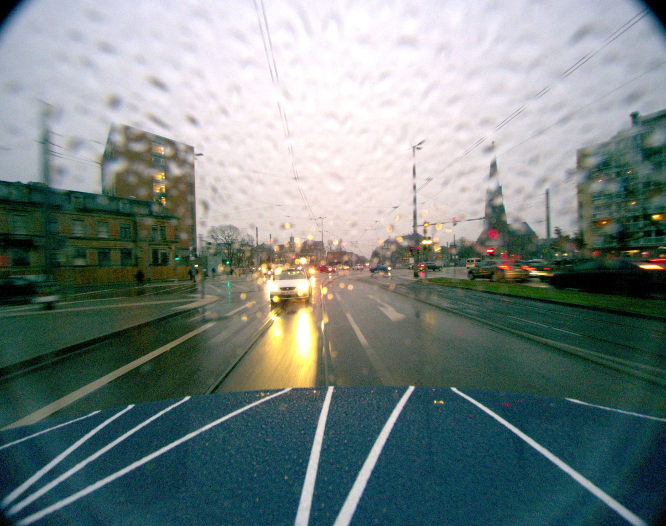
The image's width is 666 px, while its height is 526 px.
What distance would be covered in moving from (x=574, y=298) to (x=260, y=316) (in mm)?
11536

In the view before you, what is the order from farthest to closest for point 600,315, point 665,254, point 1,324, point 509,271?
point 665,254, point 509,271, point 1,324, point 600,315

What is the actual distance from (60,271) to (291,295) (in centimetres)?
3769

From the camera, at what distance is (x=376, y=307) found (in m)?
9.18

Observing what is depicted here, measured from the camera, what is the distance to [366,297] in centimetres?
1182

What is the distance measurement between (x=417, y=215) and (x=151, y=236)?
1685 inches

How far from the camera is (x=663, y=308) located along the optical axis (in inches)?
275

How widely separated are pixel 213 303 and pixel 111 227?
3974 cm

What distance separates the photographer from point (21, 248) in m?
31.5

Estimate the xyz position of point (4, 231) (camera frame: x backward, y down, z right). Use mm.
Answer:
(-30390, -3959, -41881)

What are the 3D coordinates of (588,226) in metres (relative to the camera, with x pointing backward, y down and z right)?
(-46.54, -7.08, 49.35)

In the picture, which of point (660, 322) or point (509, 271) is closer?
point (660, 322)

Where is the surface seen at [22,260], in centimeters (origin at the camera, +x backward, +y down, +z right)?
(-3515, -38, -4583)

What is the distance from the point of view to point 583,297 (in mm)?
9022

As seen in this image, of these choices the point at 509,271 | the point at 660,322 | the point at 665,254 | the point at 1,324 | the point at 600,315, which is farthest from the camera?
the point at 665,254

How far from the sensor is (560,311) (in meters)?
7.33

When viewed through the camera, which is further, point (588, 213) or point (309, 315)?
point (588, 213)

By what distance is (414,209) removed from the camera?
24.9 m

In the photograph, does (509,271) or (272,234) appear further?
(272,234)

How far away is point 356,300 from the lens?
1107cm

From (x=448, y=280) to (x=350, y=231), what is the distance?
13367 mm

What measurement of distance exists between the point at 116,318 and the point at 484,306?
13.2 metres

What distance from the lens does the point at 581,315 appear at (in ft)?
22.5
